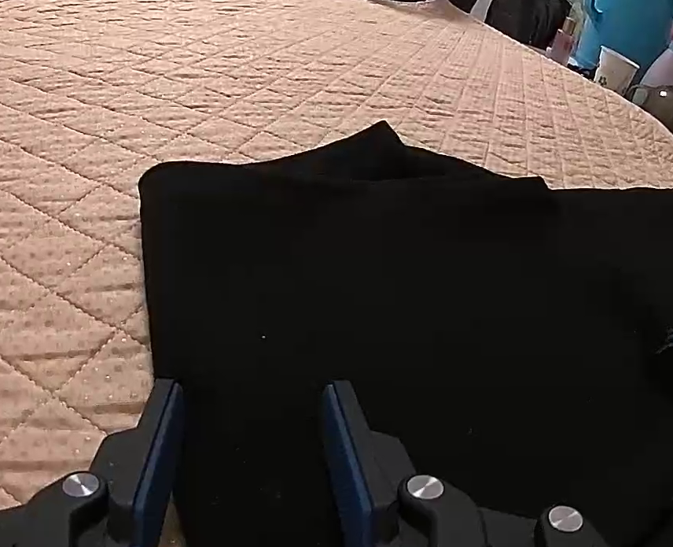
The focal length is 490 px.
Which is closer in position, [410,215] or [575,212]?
[410,215]

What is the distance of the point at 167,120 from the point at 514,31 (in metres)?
0.85

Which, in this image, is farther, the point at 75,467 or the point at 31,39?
the point at 31,39

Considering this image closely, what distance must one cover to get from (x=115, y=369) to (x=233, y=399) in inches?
1.45

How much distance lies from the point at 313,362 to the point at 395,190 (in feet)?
0.32

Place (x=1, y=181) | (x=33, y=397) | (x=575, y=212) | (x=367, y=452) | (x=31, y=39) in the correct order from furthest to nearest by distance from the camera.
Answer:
(x=31, y=39) > (x=575, y=212) > (x=1, y=181) > (x=33, y=397) > (x=367, y=452)

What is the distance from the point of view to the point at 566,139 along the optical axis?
0.39 m

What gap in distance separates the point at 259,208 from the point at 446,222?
79mm

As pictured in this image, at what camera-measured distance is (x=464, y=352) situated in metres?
0.16

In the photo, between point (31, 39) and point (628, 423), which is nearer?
point (628, 423)

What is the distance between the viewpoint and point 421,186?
0.700ft

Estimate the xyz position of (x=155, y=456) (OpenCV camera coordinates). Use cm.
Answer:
(-3.4, 3.6, 8.5)

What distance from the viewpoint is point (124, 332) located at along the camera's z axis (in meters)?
0.14

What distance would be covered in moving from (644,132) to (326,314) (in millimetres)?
544

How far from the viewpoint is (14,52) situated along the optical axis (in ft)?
0.94

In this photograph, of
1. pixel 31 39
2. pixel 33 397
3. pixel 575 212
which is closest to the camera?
pixel 33 397

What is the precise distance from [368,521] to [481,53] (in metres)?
0.61

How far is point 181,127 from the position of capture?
23.9cm

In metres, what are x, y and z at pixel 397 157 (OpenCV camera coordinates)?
(0.030, -0.054, 0.226)

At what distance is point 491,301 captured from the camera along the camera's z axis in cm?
17.6

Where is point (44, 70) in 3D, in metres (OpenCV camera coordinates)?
(-0.194, -0.141, 0.266)

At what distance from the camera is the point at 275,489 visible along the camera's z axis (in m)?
0.11

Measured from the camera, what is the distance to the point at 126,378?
0.420 ft
